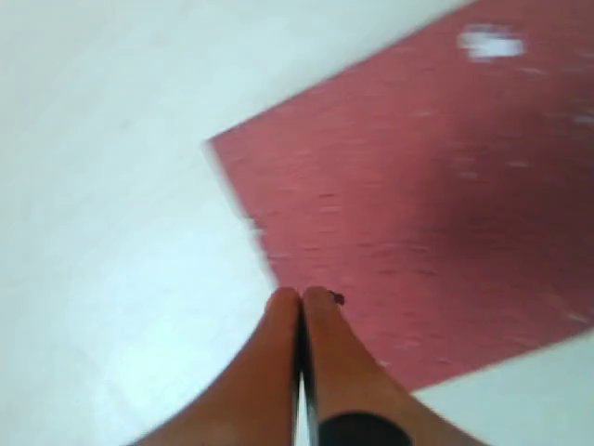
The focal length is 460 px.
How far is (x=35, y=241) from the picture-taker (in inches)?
10.25

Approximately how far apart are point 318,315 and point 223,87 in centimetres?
17.0

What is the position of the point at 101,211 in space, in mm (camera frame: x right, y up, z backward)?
(-106, -5, -252)

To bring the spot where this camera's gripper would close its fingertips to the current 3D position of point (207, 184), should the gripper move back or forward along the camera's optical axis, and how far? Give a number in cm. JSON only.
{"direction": "forward", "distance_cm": 12.1}

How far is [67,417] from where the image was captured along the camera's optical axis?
254 mm

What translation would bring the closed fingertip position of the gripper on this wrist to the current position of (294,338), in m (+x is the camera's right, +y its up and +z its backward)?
(-0.002, 0.005, 0.029)

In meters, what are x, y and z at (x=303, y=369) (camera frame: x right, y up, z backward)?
(0.002, -0.037, -0.101)

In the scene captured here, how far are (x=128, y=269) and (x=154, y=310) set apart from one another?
0.026 metres

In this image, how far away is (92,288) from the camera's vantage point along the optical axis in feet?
0.829

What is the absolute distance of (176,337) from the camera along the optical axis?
0.793 ft

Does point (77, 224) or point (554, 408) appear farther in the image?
point (77, 224)

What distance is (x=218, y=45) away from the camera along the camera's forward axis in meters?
0.241

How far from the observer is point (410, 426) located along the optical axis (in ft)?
0.202

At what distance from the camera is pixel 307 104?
178 millimetres

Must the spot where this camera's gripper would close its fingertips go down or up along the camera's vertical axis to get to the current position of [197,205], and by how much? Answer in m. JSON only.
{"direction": "up", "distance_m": 0.030}

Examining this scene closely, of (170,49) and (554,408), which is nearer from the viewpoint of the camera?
(554,408)

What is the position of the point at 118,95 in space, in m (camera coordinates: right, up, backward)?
(-0.097, 0.059, -0.252)

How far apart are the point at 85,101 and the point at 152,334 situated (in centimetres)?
13.3

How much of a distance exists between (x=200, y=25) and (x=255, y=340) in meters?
0.200

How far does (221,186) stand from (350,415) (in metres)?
0.184

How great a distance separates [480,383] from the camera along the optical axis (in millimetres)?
210

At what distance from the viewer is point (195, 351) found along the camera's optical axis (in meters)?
0.240

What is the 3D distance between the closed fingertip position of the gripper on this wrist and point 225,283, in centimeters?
12.4

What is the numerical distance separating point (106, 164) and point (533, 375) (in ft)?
0.775
